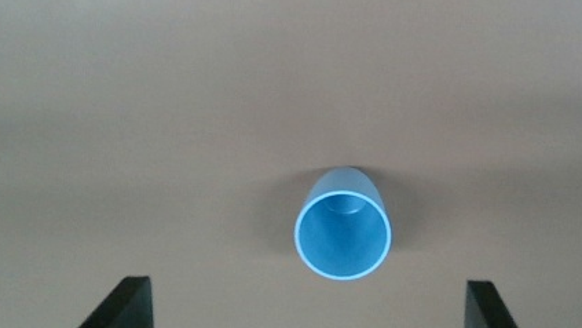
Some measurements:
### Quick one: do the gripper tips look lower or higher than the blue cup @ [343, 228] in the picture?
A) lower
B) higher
A)

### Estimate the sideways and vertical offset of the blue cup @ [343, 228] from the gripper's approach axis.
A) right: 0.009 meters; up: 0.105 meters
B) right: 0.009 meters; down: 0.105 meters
B)

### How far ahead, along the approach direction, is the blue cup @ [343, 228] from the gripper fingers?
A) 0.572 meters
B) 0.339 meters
B)

